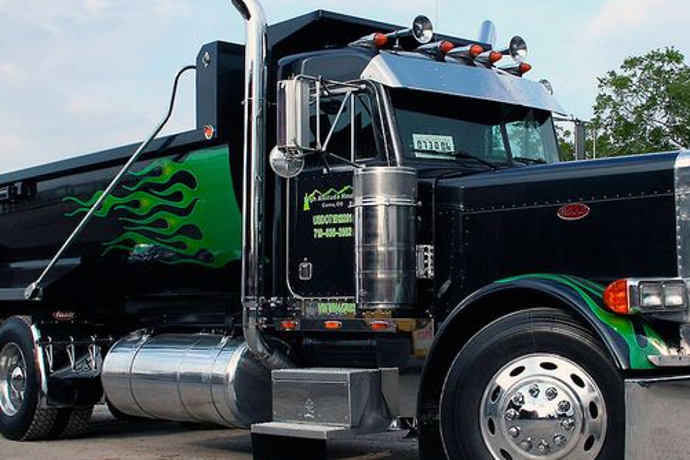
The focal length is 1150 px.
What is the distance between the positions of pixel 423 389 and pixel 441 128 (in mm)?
1938

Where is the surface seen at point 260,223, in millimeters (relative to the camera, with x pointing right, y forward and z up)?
(-603, 8331, 45)

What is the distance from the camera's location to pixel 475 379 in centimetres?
662

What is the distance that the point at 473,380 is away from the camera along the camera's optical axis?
6.63m

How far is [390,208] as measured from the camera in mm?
7306

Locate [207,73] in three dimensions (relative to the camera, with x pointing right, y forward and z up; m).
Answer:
(-1.07, 8.99, 1.21)

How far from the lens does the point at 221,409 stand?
8.51 meters

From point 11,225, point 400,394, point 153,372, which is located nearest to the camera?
point 400,394

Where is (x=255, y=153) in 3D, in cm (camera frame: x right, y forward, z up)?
(-64, 830, 55)

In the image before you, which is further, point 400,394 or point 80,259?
point 80,259

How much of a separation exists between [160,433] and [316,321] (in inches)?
166

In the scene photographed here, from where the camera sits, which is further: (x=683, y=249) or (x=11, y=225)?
(x=11, y=225)

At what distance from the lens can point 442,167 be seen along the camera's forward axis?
7823 millimetres

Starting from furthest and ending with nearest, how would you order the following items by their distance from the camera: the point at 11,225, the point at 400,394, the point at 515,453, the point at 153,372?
the point at 11,225 > the point at 153,372 > the point at 400,394 > the point at 515,453

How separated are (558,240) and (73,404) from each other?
17.8ft

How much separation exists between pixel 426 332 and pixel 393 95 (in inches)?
63.7

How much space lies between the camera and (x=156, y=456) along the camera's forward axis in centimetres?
973

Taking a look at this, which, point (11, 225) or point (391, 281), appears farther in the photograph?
point (11, 225)

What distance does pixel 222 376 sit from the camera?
8501 millimetres

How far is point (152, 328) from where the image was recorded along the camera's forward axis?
33.3 feet

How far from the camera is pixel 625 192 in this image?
22.0ft

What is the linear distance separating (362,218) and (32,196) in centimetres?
541

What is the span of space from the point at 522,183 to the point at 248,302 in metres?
2.30
